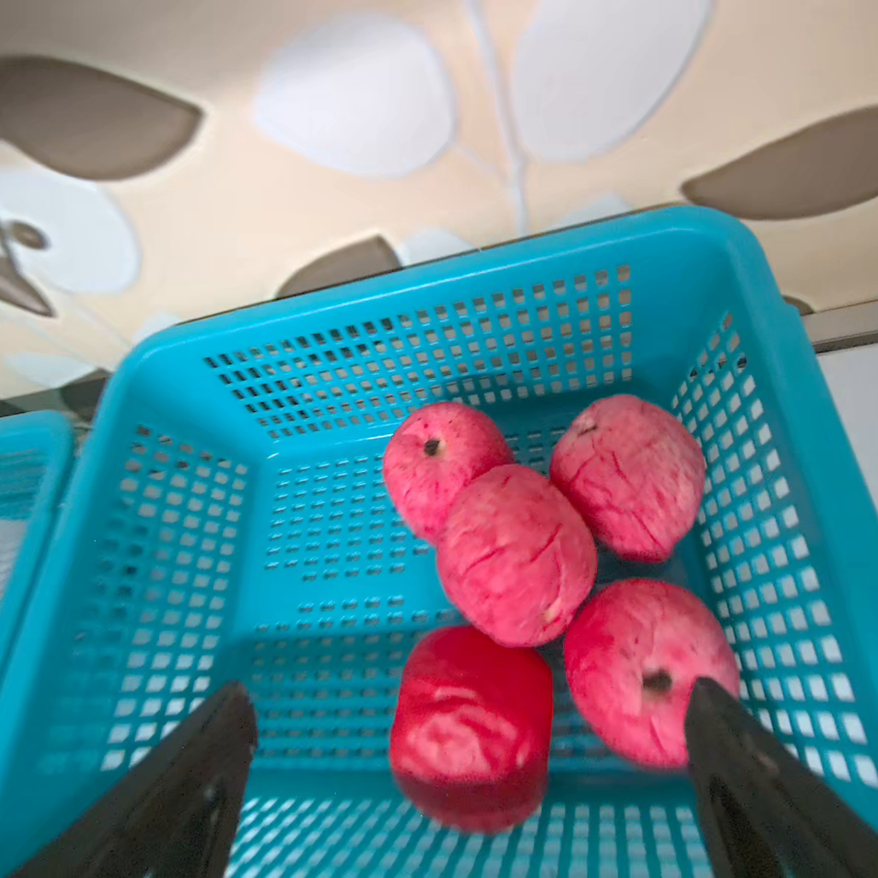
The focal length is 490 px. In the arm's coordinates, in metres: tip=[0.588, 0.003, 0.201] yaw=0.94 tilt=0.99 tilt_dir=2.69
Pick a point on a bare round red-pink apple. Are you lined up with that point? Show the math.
Bare round red-pink apple: pixel (645, 642)
Spot straight below the gripper: (541, 718)
Offset right in the image ~ 0.044 m
Offset up in the image ~ 0.025 m
Image right, in the arm's axes = (cos(yaw), sin(yaw)) = (cos(0.94), sin(0.94)) = (0.590, 0.808)
Image up, in the arm's axes = (-sin(yaw), cos(yaw)) = (-0.808, 0.590)
Move = offset right * image right + offset up * image up = 0.044 * (0.590, 0.808) + 0.025 * (-0.808, 0.590) = (0.006, 0.050) m
Target = tip + move = (0.588, 0.003) + (0.006, 0.050) = (0.594, 0.053) m
Length of the move = sqrt(0.006**2 + 0.050**2) = 0.050 m
Lined up (within 0.02 m)? 0.050 >= 0.02, so no
